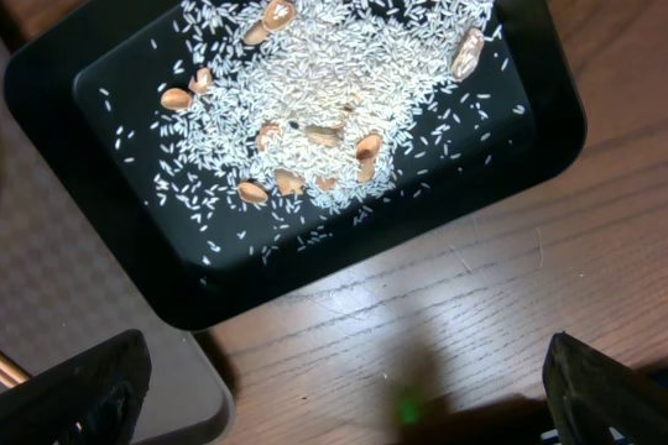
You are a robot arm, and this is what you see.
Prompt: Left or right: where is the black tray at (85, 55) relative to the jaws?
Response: left

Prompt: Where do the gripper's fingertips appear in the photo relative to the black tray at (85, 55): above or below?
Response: below

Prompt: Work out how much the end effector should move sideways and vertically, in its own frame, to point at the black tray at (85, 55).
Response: left 6.0in, then up 2.5in

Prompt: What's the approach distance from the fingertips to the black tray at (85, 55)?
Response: 7.2in

